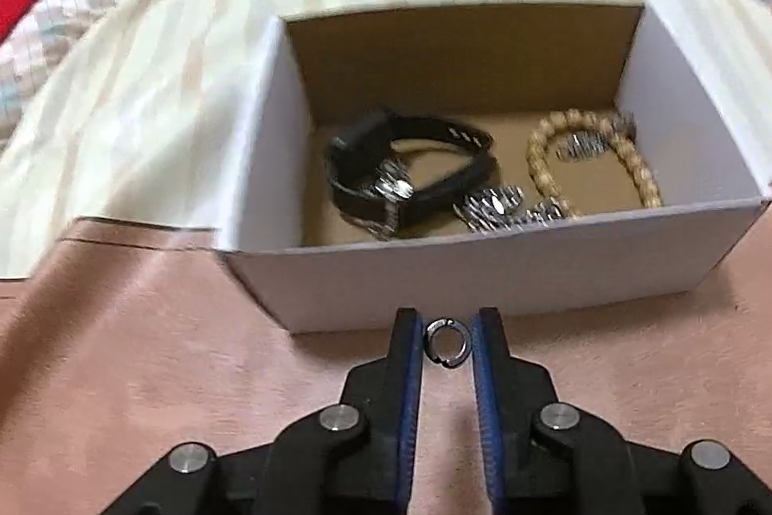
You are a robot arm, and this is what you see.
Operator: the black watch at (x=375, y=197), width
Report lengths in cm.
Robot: The real width of the black watch at (x=375, y=197) is roughly 5.2 centimeters.
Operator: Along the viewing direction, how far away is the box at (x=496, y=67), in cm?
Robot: Along the camera's viewing axis, the box at (x=496, y=67) is 23.4 centimeters out.
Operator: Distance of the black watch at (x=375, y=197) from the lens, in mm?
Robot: The black watch at (x=375, y=197) appears at a camera distance of 202 millimeters.
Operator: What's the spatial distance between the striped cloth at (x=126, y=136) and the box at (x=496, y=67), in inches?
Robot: Measured point to point, the striped cloth at (x=126, y=136) and the box at (x=496, y=67) are 8.6 inches apart.
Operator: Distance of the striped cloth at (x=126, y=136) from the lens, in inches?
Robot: The striped cloth at (x=126, y=136) appears at a camera distance of 9.8 inches.
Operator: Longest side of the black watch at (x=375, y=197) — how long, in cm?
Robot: Along its longest axis, the black watch at (x=375, y=197) measures 7.4 centimeters.
